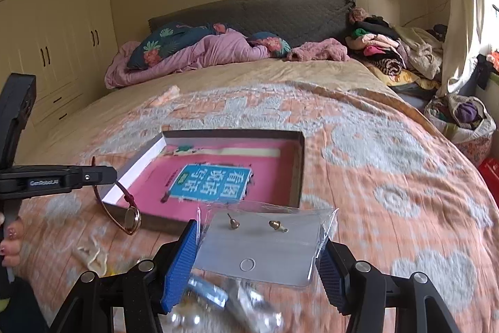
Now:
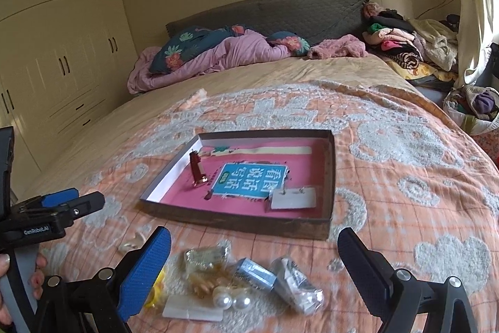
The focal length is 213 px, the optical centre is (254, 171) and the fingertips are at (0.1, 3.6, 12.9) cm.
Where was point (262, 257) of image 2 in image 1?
[216, 270]
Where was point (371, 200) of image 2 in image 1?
[343, 210]
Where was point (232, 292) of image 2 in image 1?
[180, 309]
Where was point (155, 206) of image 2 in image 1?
[110, 207]
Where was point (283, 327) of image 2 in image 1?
out of view
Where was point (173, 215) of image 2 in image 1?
[128, 218]
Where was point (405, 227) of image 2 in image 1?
[381, 241]
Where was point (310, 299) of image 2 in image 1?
[267, 323]
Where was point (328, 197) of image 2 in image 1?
[294, 204]
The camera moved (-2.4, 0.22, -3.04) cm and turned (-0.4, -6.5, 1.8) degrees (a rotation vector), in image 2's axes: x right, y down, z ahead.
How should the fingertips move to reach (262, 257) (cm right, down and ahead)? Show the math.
Same point in image 1: (216, 270)
Lens distortion: too large to triangulate
Depth ≈ 25.2 cm
Right of the camera ≈ 1.0 cm
Down from the camera ≈ 10.9 cm
Offset = (right, down, depth) − fingertips = (1.0, 10.9, 25.2) − (0.1, 3.6, 12.9) = (0.9, 7.3, 12.3) cm
If I closed now, would that point be between the fingertips? no
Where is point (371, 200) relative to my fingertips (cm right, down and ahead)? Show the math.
Same point in image 1: (343, 210)
Lens distortion: too large to triangulate
Depth ≈ 27.3 cm
Right of the camera ≈ 17.1 cm
Down from the camera ≈ 4.2 cm
Offset = (right, down, depth) − fingertips = (17.1, 4.2, 27.3) − (0.1, 3.6, 12.9) = (17.0, 0.6, 14.4) cm
If I closed now, would that point be between the fingertips? no
